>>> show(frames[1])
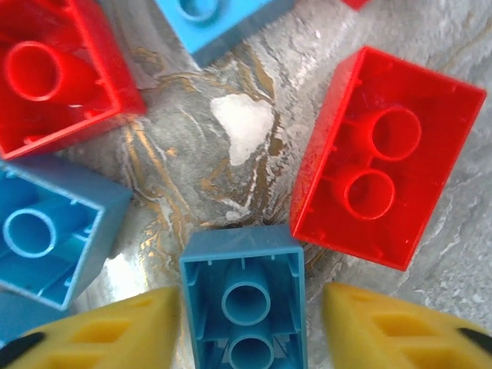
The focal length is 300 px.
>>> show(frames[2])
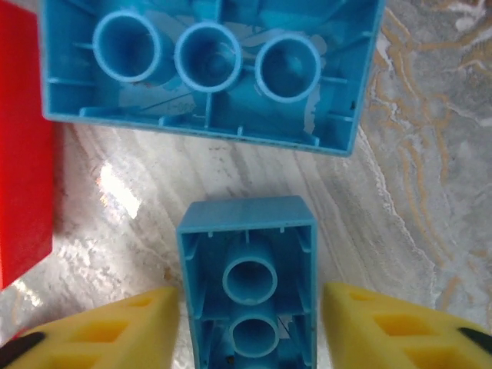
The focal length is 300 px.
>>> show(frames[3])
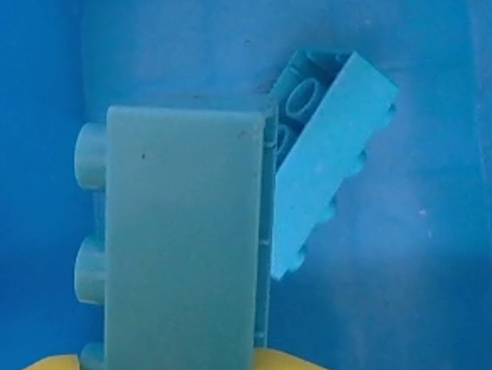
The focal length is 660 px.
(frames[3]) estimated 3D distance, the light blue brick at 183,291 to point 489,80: 0.15 meters.
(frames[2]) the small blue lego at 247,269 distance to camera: 0.08 meters.
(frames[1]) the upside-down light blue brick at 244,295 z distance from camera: 0.09 meters.
